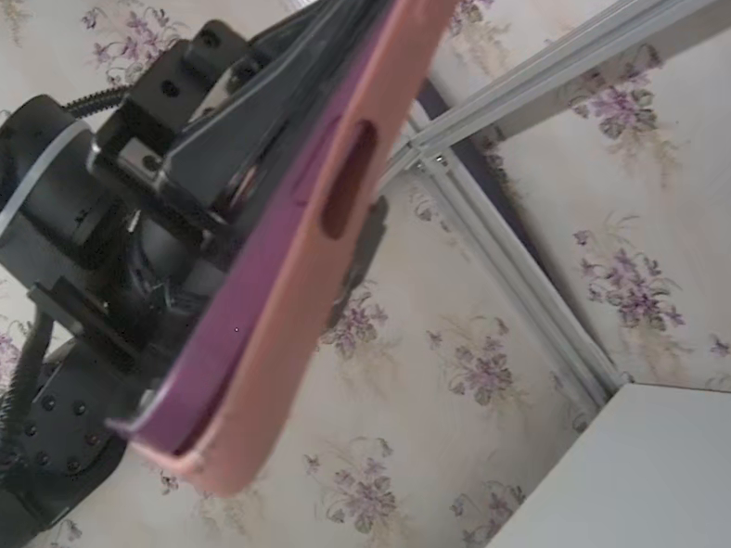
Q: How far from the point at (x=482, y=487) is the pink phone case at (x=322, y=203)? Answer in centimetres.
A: About 81 cm.
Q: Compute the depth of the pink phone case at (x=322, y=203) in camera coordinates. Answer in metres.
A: Around 0.11 m.
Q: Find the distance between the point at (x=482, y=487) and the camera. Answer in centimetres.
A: That's 86 cm.
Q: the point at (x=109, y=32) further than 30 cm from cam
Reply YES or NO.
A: YES
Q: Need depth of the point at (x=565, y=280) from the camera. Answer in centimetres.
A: Approximately 90 cm.
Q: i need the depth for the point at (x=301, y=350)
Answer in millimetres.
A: Its depth is about 101 mm.
